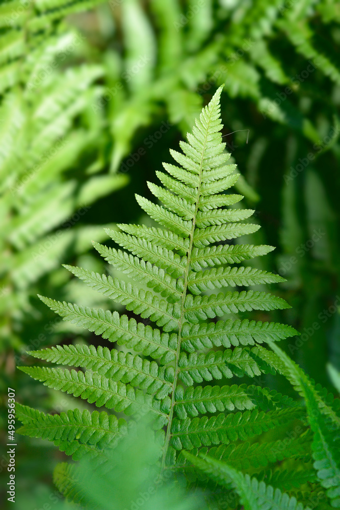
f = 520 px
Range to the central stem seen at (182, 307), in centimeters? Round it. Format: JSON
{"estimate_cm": 52}

